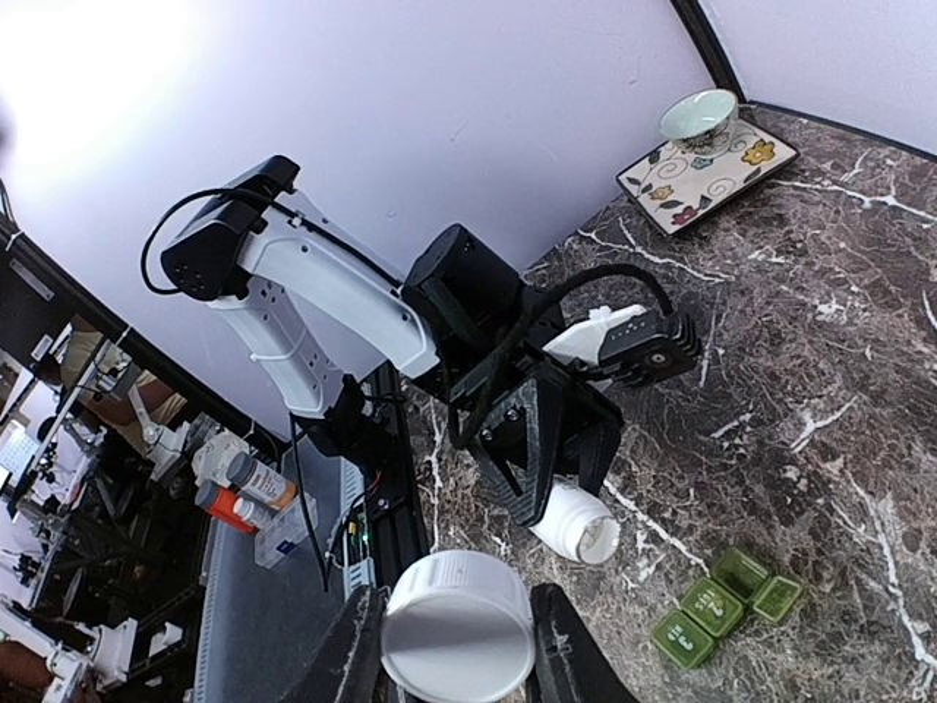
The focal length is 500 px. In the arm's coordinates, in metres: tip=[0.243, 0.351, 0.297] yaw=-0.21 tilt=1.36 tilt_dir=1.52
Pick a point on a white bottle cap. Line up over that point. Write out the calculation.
White bottle cap: pixel (457, 629)
Going straight down, the gripper lands at: (456, 607)
Offset right in the picture ≈ 0.008 m
Offset up in the picture ≈ -0.010 m
Picture right, in the arm's axes = (cos(yaw), sin(yaw)) = (cos(-0.21), sin(-0.21)) = (0.978, -0.208)
Picture up, in the arm's axes = (-sin(yaw), cos(yaw)) = (0.208, 0.978)
Move = offset right × picture right + offset up × picture up = 0.008 × (0.978, -0.208) + (-0.010) × (0.208, 0.978) = (0.006, -0.011) m
New position = tip + move = (0.243, 0.351) + (0.006, -0.011) = (0.249, 0.340) m
Distance to move = √(0.006² + (-0.011)²) = 0.013 m
Lined up before moving (within 0.02 m)? 0.013 < 0.02, so yes
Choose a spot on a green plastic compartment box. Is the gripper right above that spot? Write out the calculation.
Green plastic compartment box: pixel (678, 636)
Going straight down, the gripper lands at: (456, 607)
Offset right in the picture ≈ -0.015 m, ignoring height (the point only appears right of the landing spot because of the viewpoint)
Offset up in the picture ≈ 0.049 m, ignoring height (the point only appears below the landing spot because of the viewpoint)
Picture right, in the arm's axes = (cos(yaw), sin(yaw)) = (cos(-0.21), sin(-0.21)) = (0.978, -0.208)
Picture up, in the arm's axes = (-sin(yaw), cos(yaw)) = (0.208, 0.978)
Move = offset right × picture right + offset up × picture up = -0.015 × (0.978, -0.208) + 0.049 × (0.208, 0.978) = (-0.004, 0.051) m
New position = tip + move = (0.243, 0.351) + (-0.004, 0.051) = (0.239, 0.402) m
Distance to move = √((-0.004)² + 0.051²) = 0.051 m
Lined up (within 0.02 m)? 0.051 ≥ 0.02, so no
